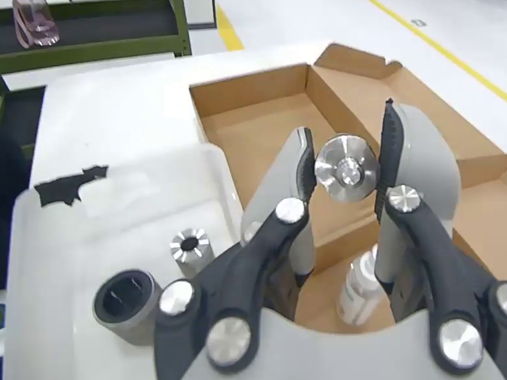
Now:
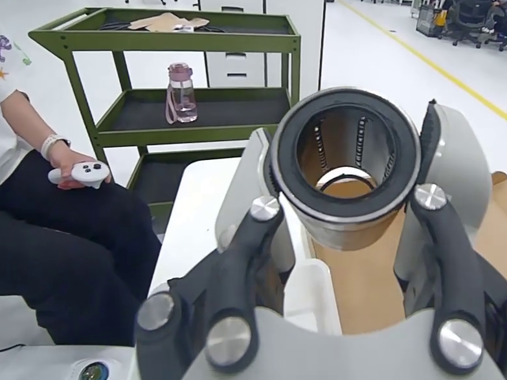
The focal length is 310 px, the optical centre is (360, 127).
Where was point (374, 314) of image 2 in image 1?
hidden
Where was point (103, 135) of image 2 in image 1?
out of view
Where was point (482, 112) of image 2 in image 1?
[389, 24]
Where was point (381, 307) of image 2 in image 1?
hidden
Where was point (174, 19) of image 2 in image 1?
out of view
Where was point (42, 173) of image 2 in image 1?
out of view
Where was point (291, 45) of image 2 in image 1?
out of view
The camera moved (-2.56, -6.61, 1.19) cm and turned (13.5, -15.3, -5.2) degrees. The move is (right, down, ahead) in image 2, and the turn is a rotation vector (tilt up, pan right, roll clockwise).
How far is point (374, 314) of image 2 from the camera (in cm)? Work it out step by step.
Match in image 1: hidden, so can't triangulate
Depth by eye ≈ 41.3 cm
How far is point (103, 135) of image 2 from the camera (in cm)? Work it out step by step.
Match in image 1: out of view, so can't triangulate
Depth by eye ≈ 92.4 cm
